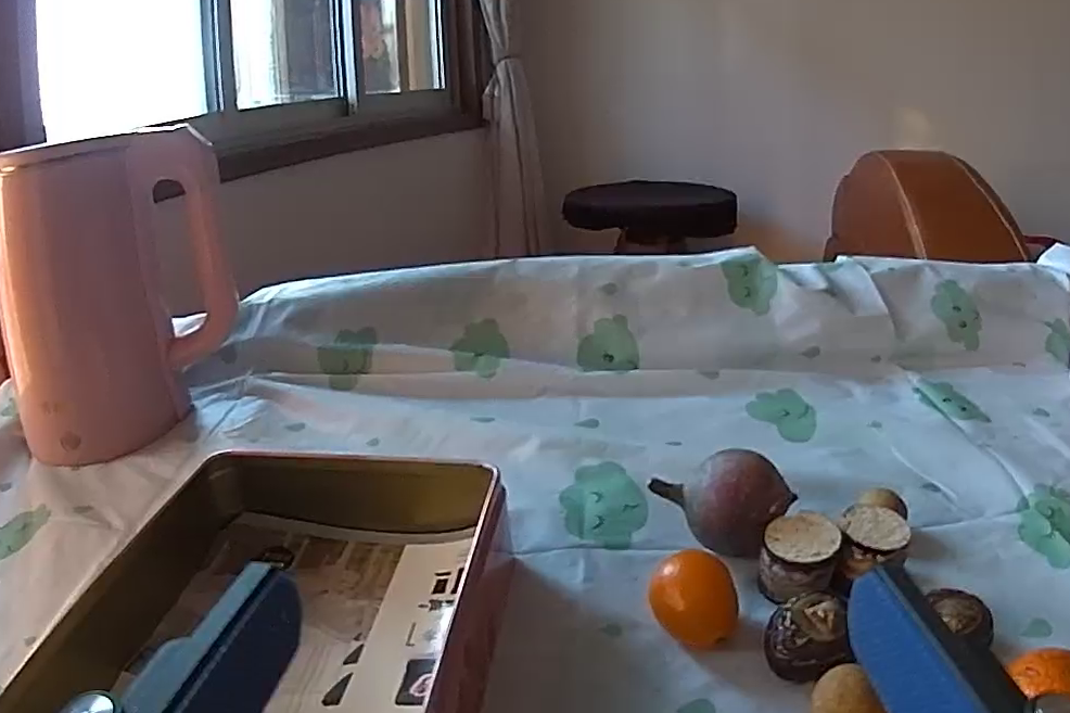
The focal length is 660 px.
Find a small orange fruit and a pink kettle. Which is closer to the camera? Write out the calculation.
Small orange fruit: pixel (690, 590), depth ≈ 23.3 cm
Pink kettle: pixel (93, 346), depth ≈ 35.5 cm
Compare the depths: 23.3 < 35.5
Answer: small orange fruit
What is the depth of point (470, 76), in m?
2.230
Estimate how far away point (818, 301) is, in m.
0.474
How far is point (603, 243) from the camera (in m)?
2.418
